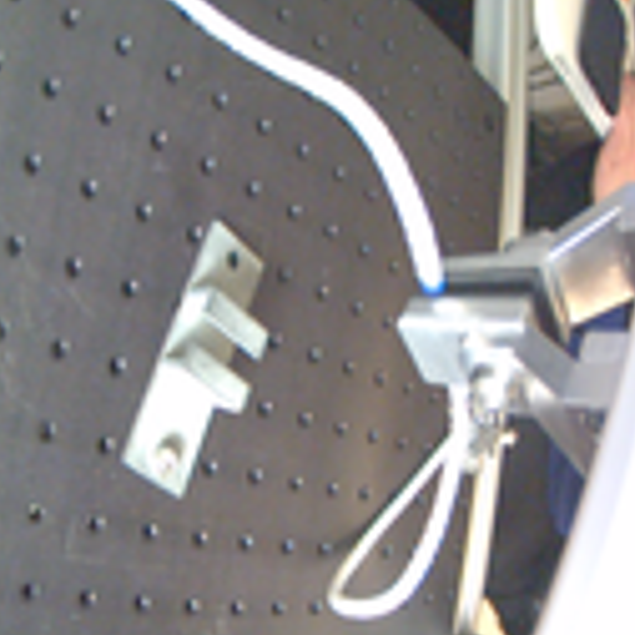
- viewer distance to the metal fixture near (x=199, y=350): 19.9 cm
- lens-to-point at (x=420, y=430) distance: 32.4 cm
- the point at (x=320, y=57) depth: 27.4 cm
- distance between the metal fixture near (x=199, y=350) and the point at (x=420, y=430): 17.1 cm
